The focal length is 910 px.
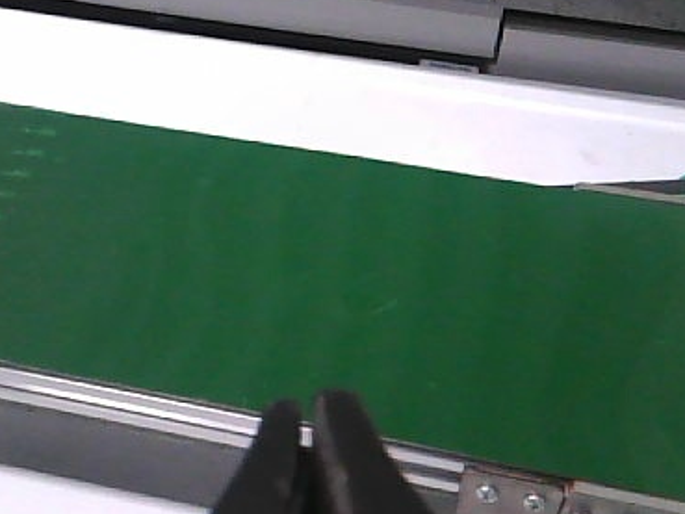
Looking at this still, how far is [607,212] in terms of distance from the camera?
0.40 metres

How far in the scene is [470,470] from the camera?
31.3 cm

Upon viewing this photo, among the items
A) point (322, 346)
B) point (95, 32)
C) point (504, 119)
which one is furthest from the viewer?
point (95, 32)

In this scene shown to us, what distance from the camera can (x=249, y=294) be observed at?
1.178 feet

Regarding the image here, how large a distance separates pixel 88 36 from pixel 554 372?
15.88 inches

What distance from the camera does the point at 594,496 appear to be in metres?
0.30

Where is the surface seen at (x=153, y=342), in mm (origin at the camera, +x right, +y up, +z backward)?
(-71, -32, -341)

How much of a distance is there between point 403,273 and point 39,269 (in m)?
0.15

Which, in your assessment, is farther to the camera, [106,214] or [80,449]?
[106,214]

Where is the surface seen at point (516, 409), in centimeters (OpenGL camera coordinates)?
(6.1, -5.3, -32.8)

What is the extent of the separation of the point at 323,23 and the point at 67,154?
0.24 metres

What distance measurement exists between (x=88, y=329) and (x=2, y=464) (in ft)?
0.26

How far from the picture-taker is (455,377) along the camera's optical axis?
0.34m

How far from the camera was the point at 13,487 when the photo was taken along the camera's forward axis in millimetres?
369

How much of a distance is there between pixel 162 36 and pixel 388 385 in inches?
14.10

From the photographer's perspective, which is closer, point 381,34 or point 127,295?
point 127,295

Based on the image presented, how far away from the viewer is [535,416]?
1.070 feet

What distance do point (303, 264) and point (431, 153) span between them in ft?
0.60

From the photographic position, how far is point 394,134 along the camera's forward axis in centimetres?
54.0

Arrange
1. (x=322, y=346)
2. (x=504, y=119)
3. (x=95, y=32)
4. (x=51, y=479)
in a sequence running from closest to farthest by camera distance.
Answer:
1. (x=322, y=346)
2. (x=51, y=479)
3. (x=504, y=119)
4. (x=95, y=32)

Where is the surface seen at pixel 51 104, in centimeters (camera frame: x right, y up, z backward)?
(-17.6, 9.2, -54.4)

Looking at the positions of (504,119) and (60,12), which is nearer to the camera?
(504,119)

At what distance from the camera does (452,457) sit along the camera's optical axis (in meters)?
0.31
